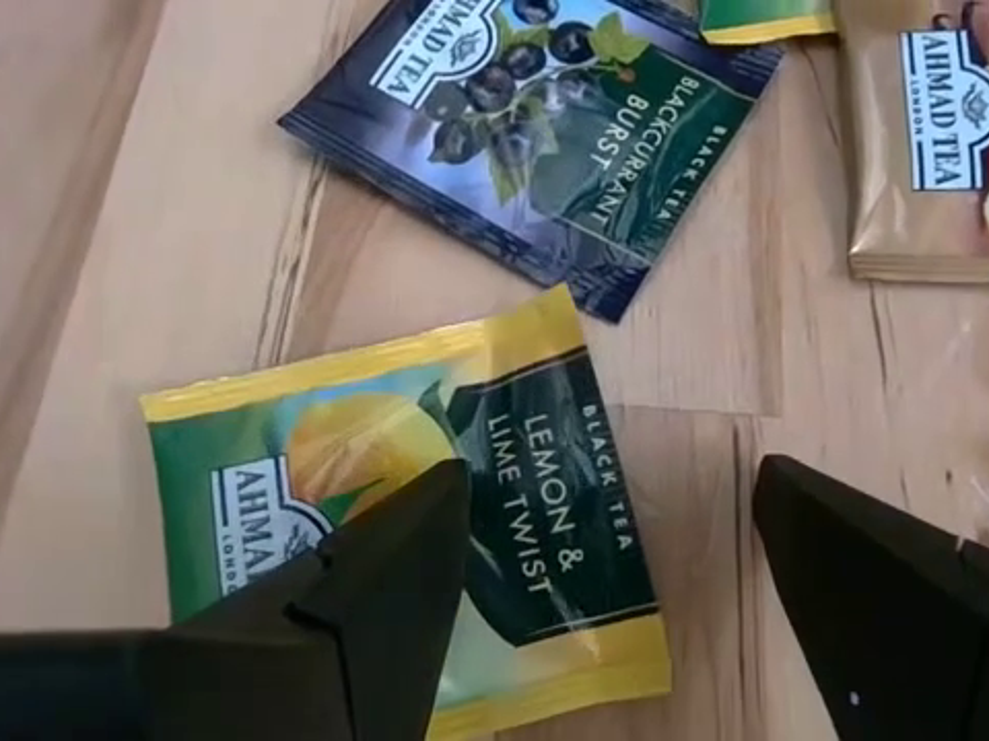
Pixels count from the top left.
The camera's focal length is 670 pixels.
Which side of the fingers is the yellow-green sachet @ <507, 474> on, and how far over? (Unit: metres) Left 0.019 metres
